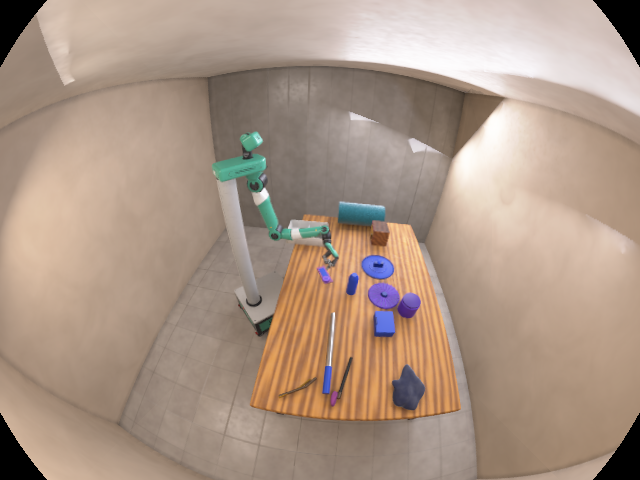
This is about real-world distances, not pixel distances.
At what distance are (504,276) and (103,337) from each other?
3.400m

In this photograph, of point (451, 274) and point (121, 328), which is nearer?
point (121, 328)

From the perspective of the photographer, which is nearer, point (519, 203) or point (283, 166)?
point (519, 203)

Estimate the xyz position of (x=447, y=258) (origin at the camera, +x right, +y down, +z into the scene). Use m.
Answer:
(1.623, 0.235, 2.459)

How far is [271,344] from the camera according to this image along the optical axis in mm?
1189

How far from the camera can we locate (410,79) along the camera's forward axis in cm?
190.0

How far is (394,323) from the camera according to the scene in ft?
4.363

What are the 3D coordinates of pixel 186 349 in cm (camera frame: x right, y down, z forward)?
(-133.9, 109.8, 172.2)

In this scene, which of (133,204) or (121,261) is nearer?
(121,261)

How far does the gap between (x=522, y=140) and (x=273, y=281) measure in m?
2.666

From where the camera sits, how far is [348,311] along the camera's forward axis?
1.409 m

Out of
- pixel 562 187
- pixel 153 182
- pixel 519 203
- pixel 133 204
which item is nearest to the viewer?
pixel 562 187

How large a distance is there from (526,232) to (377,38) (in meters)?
1.660

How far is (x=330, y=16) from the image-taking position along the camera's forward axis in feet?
1.814

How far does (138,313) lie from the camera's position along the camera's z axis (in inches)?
60.01

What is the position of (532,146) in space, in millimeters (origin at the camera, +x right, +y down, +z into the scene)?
(1627, -716, 996)

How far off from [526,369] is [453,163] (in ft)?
8.039

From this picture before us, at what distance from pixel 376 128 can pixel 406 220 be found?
1.411 meters

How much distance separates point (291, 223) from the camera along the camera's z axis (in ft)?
6.931

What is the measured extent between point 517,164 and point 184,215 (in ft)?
11.260

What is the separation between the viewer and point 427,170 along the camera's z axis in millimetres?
2562

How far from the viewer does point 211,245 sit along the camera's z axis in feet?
9.787

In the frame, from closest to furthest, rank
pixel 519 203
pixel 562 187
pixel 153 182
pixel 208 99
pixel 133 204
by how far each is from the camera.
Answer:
pixel 562 187, pixel 519 203, pixel 133 204, pixel 153 182, pixel 208 99
